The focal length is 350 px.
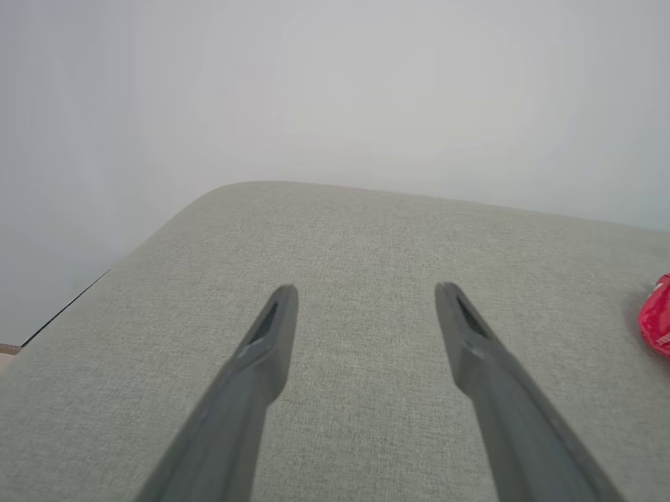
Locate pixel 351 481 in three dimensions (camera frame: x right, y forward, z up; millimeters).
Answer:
(8, 180, -120)

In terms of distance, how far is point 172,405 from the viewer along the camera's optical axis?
215mm

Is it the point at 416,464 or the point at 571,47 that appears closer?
the point at 416,464

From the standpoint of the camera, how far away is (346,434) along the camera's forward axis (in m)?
0.197

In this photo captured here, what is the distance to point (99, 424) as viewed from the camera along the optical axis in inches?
8.24

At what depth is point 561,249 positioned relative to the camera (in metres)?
0.338

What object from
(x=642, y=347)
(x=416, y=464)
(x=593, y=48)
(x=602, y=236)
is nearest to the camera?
(x=416, y=464)

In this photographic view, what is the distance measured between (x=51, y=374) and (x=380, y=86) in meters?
0.521

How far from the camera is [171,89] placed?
584 mm

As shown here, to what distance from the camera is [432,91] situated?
0.522 metres

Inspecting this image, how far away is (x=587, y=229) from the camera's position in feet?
1.249

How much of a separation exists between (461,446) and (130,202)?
74.8cm

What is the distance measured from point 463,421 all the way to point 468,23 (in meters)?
0.521

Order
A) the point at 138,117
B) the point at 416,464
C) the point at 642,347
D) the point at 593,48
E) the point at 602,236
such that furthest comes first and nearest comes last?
1. the point at 138,117
2. the point at 593,48
3. the point at 602,236
4. the point at 642,347
5. the point at 416,464

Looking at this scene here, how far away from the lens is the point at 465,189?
1.972ft

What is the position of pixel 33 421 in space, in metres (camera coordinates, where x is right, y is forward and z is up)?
(-0.180, 0.215, -0.102)

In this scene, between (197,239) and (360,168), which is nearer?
(197,239)

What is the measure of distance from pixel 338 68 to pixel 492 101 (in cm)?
25.0

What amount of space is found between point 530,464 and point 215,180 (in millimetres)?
683

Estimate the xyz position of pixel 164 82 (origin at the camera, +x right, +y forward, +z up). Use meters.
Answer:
(-0.283, 0.578, 0.282)

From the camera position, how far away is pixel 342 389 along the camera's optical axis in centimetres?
21.8

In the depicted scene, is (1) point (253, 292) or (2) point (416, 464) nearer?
(2) point (416, 464)

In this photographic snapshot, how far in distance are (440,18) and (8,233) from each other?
85.8cm
